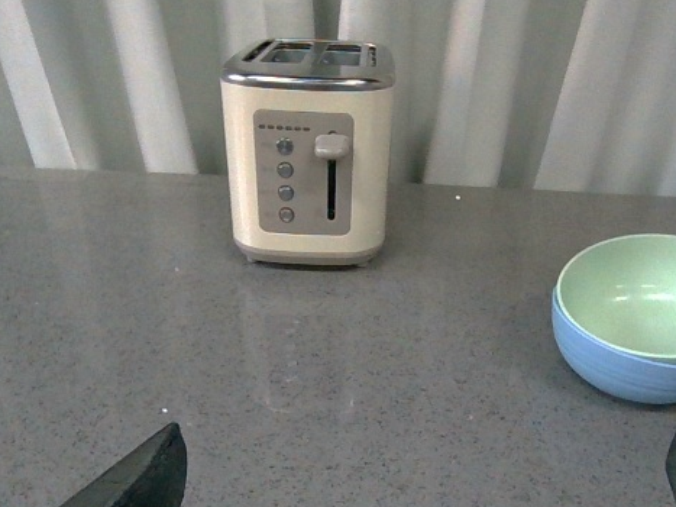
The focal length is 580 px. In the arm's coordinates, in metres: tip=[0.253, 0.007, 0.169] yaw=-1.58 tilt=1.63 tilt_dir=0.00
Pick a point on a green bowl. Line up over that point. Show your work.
Green bowl: at (665, 297)
Going straight down, the gripper lands: below the picture
Offset right in the picture ≈ 0.230 m
Offset up in the picture ≈ 0.334 m
Picture right, in the arm's axes = (cos(yaw), sin(yaw)) = (cos(-1.58), sin(-1.58)) = (-0.009, -1.000)
Picture up, in the arm's axes = (-sin(yaw), cos(yaw)) = (1.000, -0.009)
Move = offset right × picture right + offset up × picture up = 0.230 × (-0.009, -1.000) + 0.334 × (1.000, -0.009) = (0.332, -0.233) m
Goal = tip + move = (0.253, 0.007) + (0.332, -0.233) = (0.585, -0.226) m
Distance to move = √(0.332² + (-0.233)²) = 0.406 m
Lined up before moving (within 0.02 m)? 0.406 ≥ 0.02, so no
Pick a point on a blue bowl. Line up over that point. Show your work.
Blue bowl: at (630, 377)
Going straight down, the gripper lands: below the picture
Offset right in the picture ≈ 0.165 m
Offset up in the picture ≈ 0.236 m
Picture right, in the arm's axes = (cos(yaw), sin(yaw)) = (cos(-1.58), sin(-1.58)) = (-0.009, -1.000)
Picture up, in the arm's axes = (-sin(yaw), cos(yaw)) = (1.000, -0.009)
Move = offset right × picture right + offset up × picture up = 0.165 × (-0.009, -1.000) + 0.236 × (1.000, -0.009) = (0.235, -0.167) m
Goal = tip + move = (0.253, 0.007) + (0.235, -0.167) = (0.488, -0.160) m
Distance to move = √(0.235² + (-0.167)²) = 0.288 m
Lined up before moving (within 0.02 m)? 0.288 ≥ 0.02, so no
